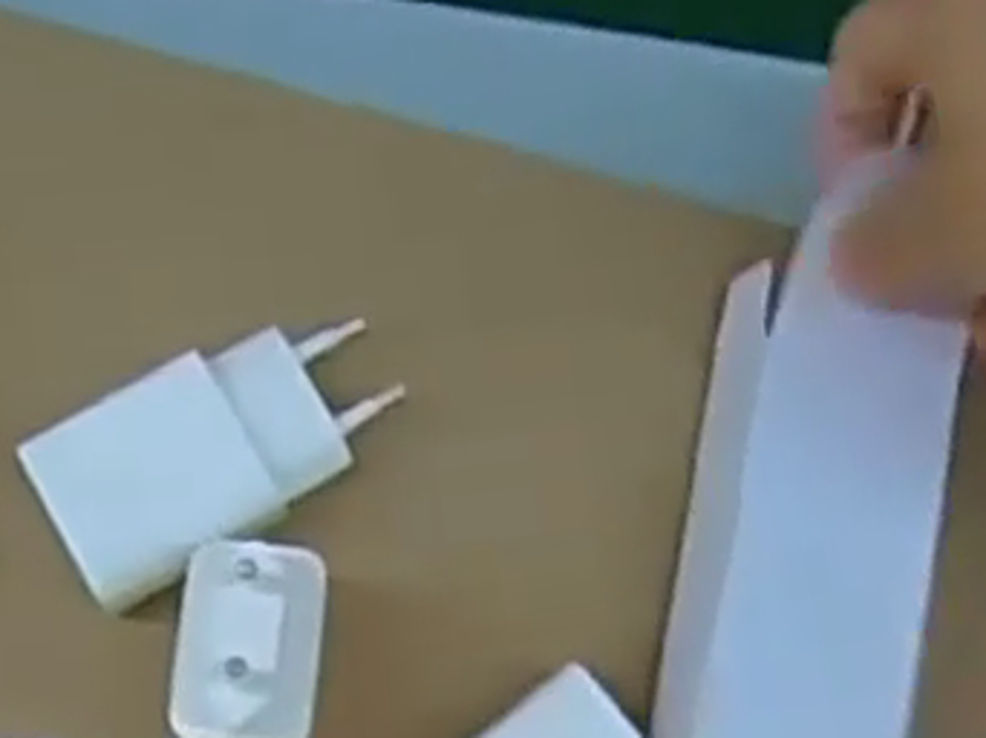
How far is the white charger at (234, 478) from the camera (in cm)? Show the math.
Endpoints: (74, 566), (401, 385)
Physical span: about 8.1 cm
Span in the image = sqrt((401 - 74)^2 + (566 - 385)^2) = 374 px
Focal length: about 1950 px
Depth = focal length * physical span / span in the image = 1950 * 8.1 / 374 = 42.2 cm
